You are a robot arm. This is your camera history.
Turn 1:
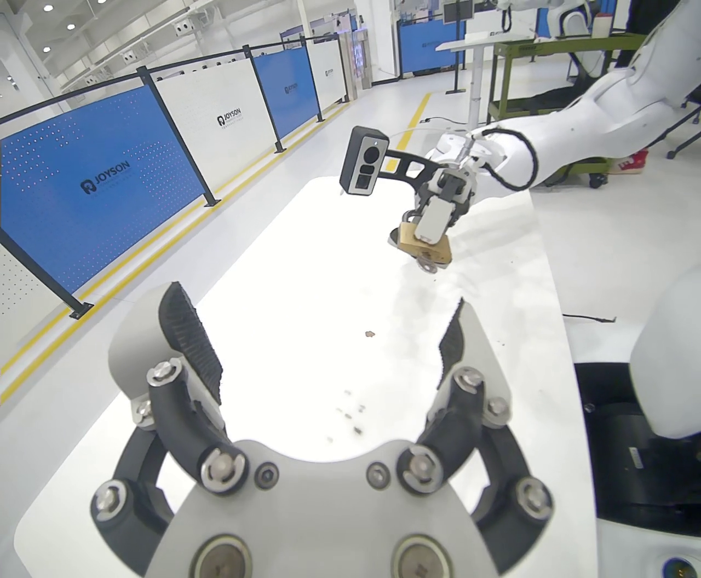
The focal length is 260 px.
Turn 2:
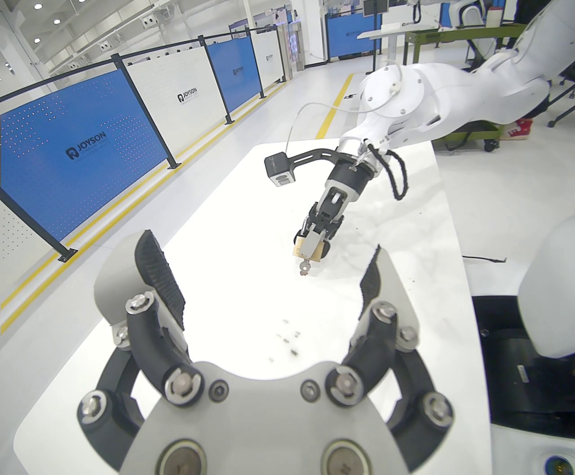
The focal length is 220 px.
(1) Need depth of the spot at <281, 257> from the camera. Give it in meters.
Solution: 0.41 m
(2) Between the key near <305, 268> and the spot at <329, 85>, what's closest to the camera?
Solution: The key near <305, 268>
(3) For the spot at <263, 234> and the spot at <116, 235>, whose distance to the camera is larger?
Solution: The spot at <116, 235>
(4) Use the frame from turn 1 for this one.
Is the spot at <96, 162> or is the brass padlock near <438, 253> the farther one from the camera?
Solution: The spot at <96, 162>
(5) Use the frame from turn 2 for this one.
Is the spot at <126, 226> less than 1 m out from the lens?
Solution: No
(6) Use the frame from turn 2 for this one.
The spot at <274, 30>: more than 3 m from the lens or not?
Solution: Yes
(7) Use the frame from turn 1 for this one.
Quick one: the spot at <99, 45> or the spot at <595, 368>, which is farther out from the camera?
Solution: The spot at <99, 45>
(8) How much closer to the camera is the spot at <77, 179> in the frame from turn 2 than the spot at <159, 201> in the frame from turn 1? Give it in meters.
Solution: 0.41 m
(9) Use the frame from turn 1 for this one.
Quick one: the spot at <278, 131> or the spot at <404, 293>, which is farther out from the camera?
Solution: The spot at <278, 131>
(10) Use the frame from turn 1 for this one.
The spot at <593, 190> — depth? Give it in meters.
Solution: 1.61 m
